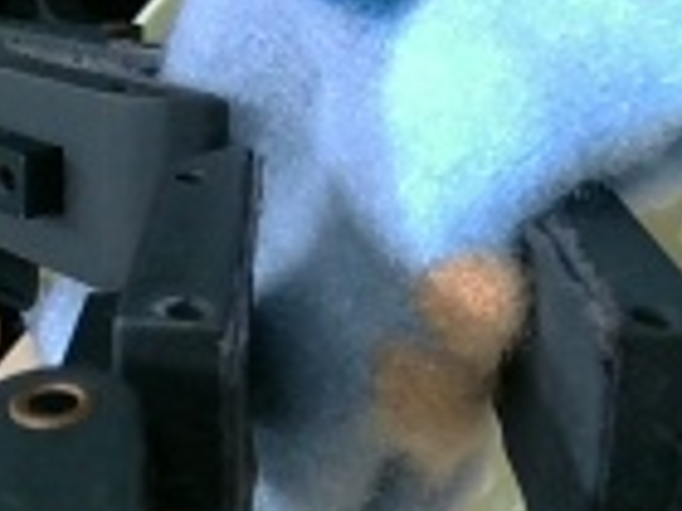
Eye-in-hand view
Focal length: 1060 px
> In this picture, how far from the camera is the surface at 596,420? (Unit: mm) Number only.
76
> How far back from the lens is the surface at 172,216? (Unit: mm) Number only.
84
> please estimate depth for the surface at 246,265
(Unit: mm) Number only.
82
